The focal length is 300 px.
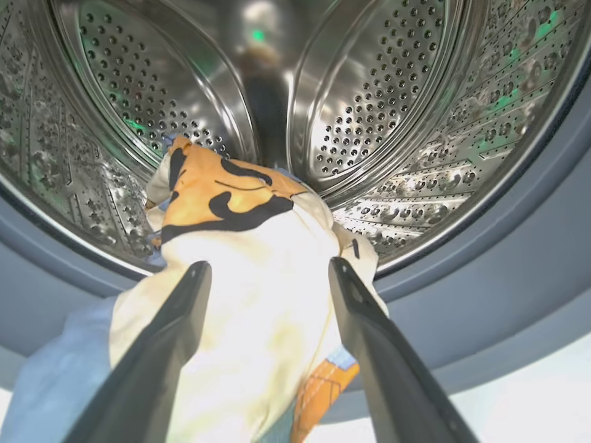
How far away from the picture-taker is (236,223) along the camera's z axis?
15.1 cm

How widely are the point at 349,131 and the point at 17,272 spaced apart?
1.290 feet

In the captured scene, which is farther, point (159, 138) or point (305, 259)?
point (159, 138)

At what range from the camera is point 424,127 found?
1.335ft

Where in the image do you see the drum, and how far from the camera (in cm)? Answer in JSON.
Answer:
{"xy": [377, 91], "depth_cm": 39.9}

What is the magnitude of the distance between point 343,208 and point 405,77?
19.2cm

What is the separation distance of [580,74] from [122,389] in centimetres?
20.8

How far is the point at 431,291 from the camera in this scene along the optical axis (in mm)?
160

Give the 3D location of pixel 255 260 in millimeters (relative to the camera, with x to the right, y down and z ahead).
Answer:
(-18, 18, 133)

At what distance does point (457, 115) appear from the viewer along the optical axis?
0.360 meters

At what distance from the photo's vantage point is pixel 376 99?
1.316 ft

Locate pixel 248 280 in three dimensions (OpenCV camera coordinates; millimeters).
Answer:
(-20, 26, 127)

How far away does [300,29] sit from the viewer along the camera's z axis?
0.345 m

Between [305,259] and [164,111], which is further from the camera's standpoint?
[164,111]

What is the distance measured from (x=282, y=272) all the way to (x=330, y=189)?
33.7cm

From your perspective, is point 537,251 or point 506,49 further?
point 506,49

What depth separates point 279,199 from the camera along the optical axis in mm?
167

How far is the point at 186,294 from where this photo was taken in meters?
0.086

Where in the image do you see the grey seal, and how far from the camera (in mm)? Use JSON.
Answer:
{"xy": [500, 276], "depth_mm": 140}
